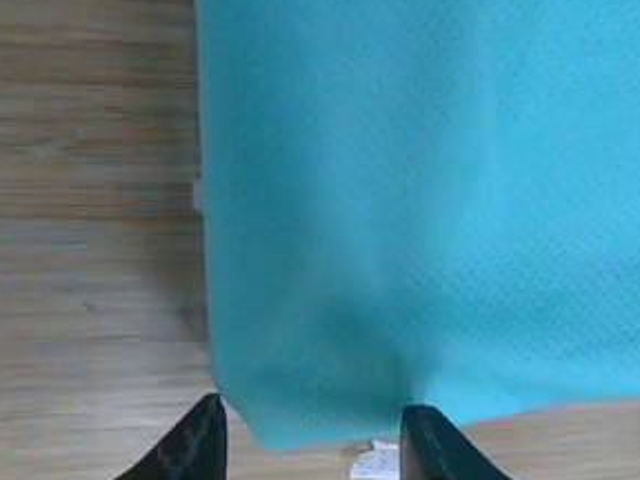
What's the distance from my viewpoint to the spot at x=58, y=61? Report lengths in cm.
About 11.8 cm.
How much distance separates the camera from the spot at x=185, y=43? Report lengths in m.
About 0.120 m.
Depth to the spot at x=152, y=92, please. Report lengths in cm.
About 12.3 cm.
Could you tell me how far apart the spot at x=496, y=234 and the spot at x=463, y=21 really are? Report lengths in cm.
About 3.7 cm.
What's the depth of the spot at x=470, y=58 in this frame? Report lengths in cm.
About 12.4 cm.
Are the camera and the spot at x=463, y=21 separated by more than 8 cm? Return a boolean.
True
